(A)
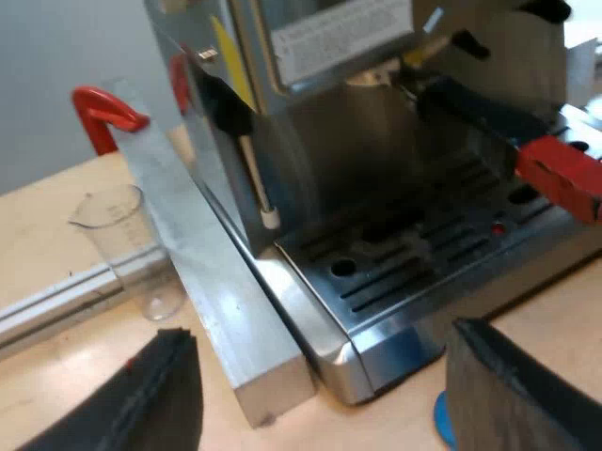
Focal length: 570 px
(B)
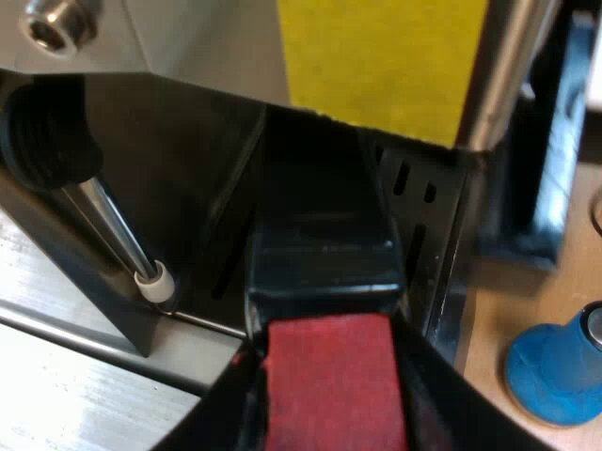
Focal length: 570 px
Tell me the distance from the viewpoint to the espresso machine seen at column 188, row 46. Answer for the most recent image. 8.7 centimetres
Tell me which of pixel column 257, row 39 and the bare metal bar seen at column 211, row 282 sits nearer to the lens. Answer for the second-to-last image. Pixel column 257, row 39
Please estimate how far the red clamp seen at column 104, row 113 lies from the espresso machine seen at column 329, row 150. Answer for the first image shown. 35.8 centimetres
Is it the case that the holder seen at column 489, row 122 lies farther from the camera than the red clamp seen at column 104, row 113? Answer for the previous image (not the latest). No
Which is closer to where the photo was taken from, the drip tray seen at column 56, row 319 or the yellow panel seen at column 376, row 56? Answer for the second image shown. The yellow panel
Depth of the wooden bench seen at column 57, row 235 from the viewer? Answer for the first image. 60.8 centimetres
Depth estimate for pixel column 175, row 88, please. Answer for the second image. 21.1 centimetres
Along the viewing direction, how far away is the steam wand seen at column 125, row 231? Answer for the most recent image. 19.1 centimetres
